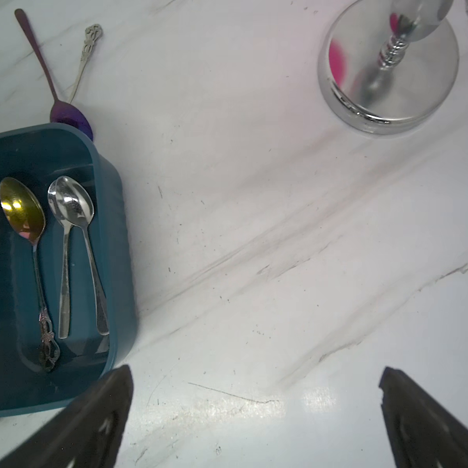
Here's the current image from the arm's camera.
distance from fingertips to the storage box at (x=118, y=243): 0.229 meters
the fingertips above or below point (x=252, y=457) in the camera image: above
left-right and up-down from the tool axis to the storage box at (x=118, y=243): left by 0.142 meters, then down by 0.041 meters
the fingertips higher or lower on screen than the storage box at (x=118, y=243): lower
